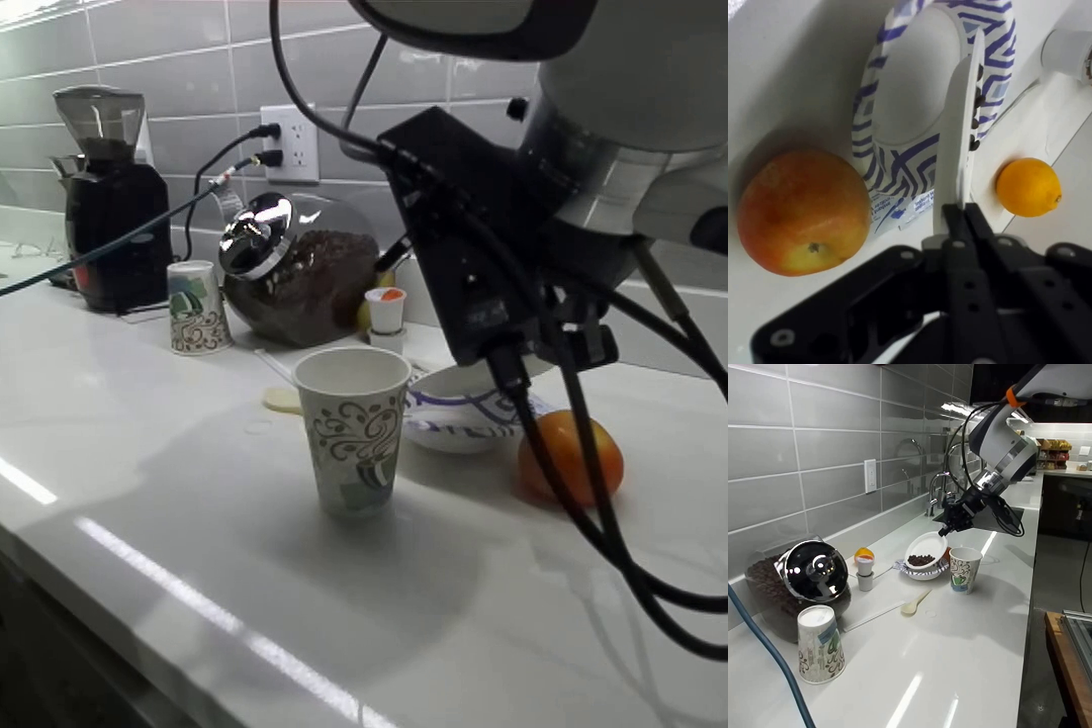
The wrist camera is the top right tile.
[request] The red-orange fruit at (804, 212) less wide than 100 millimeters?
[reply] yes
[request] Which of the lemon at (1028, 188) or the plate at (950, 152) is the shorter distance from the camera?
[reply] the plate
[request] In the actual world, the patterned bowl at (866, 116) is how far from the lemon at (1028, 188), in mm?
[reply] 229 millimeters
